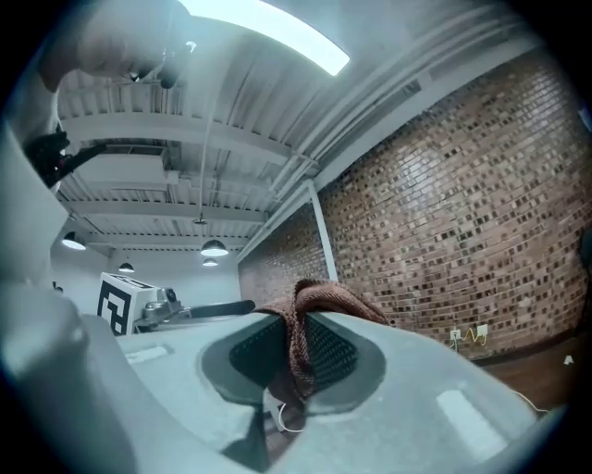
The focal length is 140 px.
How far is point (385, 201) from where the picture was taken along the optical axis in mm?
1254

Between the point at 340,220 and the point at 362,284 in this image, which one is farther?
the point at 340,220

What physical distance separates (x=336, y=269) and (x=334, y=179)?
120.6 centimetres

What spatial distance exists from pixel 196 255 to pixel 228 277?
131.9 cm

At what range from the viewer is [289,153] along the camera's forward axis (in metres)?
1.76

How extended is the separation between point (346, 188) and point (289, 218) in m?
1.27

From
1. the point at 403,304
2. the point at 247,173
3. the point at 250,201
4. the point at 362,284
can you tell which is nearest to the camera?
the point at 403,304

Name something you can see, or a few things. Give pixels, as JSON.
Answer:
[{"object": "cloth", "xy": [298, 338]}]

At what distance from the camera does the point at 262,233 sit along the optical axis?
354.8 centimetres

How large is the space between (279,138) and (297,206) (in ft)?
3.72

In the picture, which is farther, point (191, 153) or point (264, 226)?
point (264, 226)

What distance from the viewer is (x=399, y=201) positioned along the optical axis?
1.14 metres

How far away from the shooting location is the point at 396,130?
1.07m

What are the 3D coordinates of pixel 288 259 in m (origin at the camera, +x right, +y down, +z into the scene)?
(-0.205, 0.399, 2.653)

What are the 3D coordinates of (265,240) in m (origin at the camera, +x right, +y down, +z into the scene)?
(-0.836, 0.035, 3.498)

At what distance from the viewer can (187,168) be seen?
1.65 metres

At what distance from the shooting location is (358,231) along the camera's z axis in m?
1.51

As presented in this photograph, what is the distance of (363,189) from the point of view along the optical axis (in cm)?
144.0
